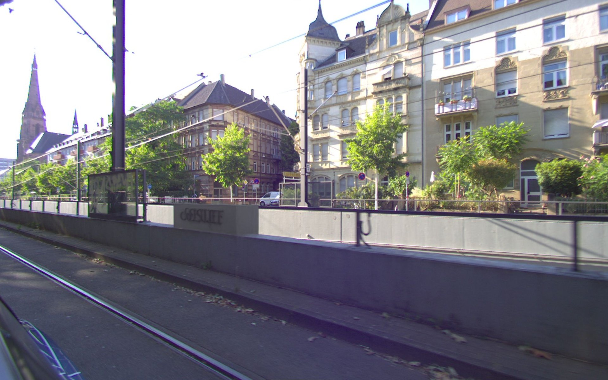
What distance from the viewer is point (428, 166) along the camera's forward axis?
2914cm

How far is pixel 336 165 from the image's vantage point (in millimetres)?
35378

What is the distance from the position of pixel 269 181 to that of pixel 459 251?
53.5 m

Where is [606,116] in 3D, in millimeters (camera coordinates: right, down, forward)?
(21357, -4932, 21959)

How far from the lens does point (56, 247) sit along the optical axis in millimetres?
8836

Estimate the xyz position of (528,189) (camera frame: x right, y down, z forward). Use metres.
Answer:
(17.99, 0.06, 24.81)

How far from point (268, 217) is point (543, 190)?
63.0 feet

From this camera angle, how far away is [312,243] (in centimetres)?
1383

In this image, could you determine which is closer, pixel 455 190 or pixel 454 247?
pixel 454 247

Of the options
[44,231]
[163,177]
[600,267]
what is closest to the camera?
[600,267]

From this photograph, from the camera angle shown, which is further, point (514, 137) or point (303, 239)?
point (514, 137)

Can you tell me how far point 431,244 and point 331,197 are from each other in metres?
4.34

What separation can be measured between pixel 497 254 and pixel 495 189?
15009mm

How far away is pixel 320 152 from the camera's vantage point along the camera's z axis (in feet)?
121

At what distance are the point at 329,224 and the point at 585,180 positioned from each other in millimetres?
16835

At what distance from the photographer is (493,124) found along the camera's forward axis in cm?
2601

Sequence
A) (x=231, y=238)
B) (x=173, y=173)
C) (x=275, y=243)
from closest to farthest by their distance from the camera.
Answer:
1. (x=275, y=243)
2. (x=231, y=238)
3. (x=173, y=173)

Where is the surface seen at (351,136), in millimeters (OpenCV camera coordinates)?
(5579, -5561, 34080)

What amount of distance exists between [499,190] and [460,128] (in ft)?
28.3

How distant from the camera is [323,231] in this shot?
13417 mm

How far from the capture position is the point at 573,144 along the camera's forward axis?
22894 mm

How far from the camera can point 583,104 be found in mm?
22566

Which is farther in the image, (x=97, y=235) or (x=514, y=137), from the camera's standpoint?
(x=514, y=137)
